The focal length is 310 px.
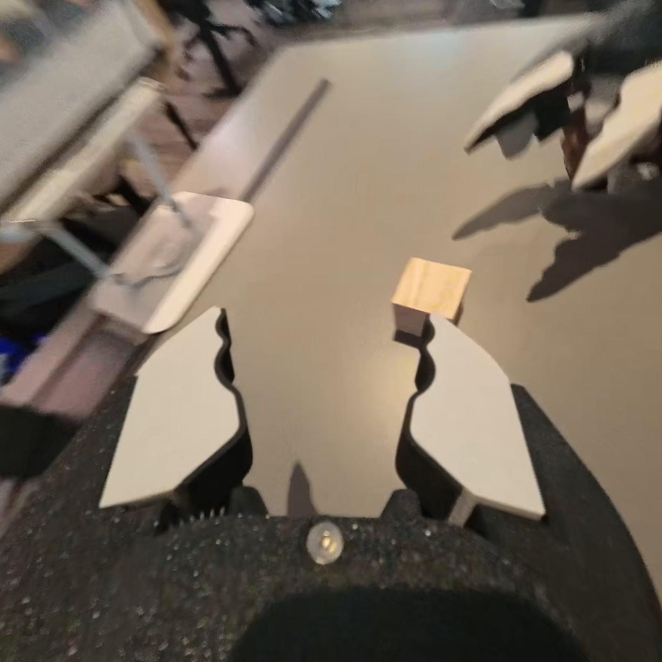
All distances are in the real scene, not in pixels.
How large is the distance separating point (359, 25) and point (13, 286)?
2.795 metres

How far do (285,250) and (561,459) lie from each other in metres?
0.361

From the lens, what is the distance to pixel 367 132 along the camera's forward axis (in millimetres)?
457

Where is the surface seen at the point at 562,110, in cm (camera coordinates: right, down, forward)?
(19.5, -18.6, 26.0)

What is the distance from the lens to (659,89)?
0.196 m

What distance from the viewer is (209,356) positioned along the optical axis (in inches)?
3.69

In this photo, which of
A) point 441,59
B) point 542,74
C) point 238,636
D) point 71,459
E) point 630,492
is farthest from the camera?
point 441,59

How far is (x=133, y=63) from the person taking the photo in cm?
30.1

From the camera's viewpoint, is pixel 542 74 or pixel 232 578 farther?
pixel 542 74

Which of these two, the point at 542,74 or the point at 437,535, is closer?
the point at 437,535

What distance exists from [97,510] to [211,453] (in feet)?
0.068

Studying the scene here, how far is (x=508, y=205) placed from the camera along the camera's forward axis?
339mm

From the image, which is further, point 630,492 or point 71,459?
point 630,492

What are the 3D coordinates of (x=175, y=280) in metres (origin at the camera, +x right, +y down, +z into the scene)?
(-0.207, -0.067, 0.405)

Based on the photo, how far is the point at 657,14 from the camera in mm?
214

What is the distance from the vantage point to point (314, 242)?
1.252 feet

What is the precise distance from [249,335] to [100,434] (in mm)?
276

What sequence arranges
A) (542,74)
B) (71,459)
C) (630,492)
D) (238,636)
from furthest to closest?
1. (542,74)
2. (630,492)
3. (71,459)
4. (238,636)

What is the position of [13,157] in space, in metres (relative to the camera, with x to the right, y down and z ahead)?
(-0.254, -0.139, 0.242)

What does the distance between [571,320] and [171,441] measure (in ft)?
1.051

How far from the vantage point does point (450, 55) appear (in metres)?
0.496

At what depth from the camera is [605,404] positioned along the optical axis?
0.236 metres

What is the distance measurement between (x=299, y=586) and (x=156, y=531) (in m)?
0.028
